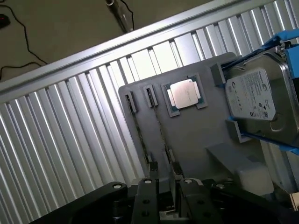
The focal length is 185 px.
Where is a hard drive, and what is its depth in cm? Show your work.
Pixel: (262, 100)
Opposite edges: (250, 58), (274, 141)
Size in pixels = √((274 - 250)² + (141 - 58)²) = 86 px
Real size ≈ 9.9 cm
Depth = focal length × real size / size in pixels = 185 × 9.9 / 86 = 21.3 cm
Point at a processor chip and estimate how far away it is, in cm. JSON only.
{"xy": [184, 93], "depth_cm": 29.8}
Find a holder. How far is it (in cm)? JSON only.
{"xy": [196, 135], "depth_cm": 31.4}
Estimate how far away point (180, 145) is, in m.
0.316
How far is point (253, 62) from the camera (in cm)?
20.1
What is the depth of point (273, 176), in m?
0.321
